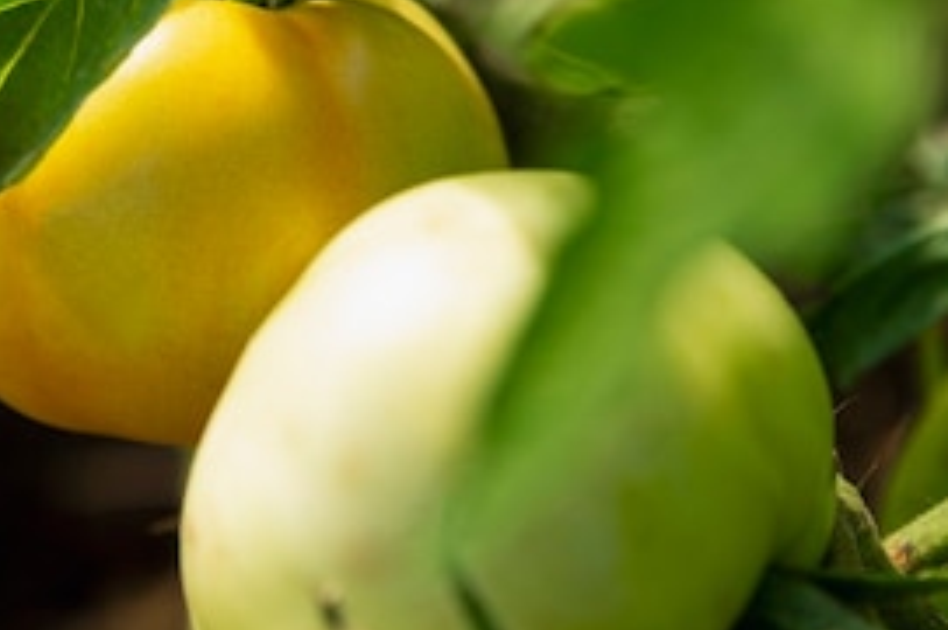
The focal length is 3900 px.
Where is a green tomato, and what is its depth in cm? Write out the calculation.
Position in the image: (400, 484)
Endpoints: (190, 603), (813, 358)
Apparent size = sqrt((813 - 190)**2 + (603 - 358)**2) = 669 px
Physical size ~ 7.8 cm
Distance from the camera = focal length * physical size / apparent size = 3900 * 7.8 / 669 = 45.5 cm
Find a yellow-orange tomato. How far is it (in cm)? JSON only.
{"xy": [201, 204], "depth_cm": 51.9}
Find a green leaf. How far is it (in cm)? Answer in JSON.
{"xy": [715, 145], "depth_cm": 34.4}
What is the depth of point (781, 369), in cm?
47.0
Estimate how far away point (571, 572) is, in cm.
45.0
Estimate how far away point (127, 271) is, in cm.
52.1
